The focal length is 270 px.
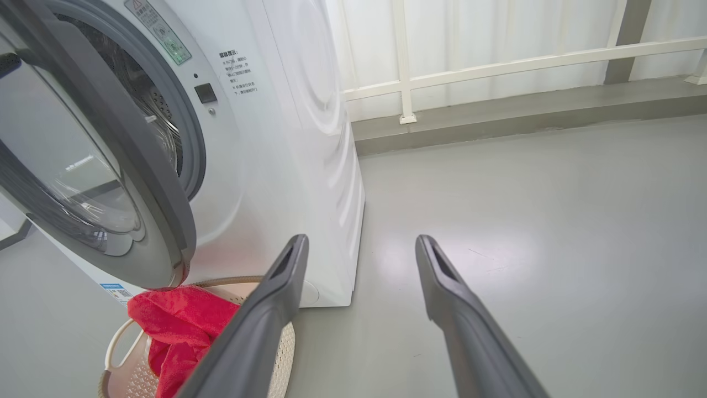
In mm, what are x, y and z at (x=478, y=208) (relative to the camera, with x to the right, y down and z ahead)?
(356, 32, 756)

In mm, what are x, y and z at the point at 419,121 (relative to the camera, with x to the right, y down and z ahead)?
(302, -329, 1187)

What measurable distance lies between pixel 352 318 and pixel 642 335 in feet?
1.628

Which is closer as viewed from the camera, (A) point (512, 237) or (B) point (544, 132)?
(A) point (512, 237)

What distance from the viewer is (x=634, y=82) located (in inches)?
41.81

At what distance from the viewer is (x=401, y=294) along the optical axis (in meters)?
0.583

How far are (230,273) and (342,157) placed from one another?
33.0 cm

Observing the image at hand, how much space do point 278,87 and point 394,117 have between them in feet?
3.186

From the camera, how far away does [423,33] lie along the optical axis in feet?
3.477

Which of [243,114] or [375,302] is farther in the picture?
[375,302]

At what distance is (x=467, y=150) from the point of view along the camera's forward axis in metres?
1.026

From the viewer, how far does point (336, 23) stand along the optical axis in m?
1.037

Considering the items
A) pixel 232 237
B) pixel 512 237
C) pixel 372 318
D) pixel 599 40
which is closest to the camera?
pixel 232 237

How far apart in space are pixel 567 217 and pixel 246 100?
755 mm

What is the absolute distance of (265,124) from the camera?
34.3 centimetres

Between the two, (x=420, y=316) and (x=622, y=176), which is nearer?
(x=420, y=316)

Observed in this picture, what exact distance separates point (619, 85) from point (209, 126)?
1519 mm

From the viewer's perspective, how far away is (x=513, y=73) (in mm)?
1151

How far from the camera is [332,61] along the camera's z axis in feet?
1.984

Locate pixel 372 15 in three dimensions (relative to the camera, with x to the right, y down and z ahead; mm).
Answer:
(83, -691, 1025)

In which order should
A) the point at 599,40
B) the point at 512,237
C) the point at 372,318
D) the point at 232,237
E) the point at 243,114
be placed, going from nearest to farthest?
1. the point at 243,114
2. the point at 232,237
3. the point at 372,318
4. the point at 512,237
5. the point at 599,40

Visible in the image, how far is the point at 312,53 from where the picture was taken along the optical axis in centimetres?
46.7

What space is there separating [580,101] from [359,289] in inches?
44.23
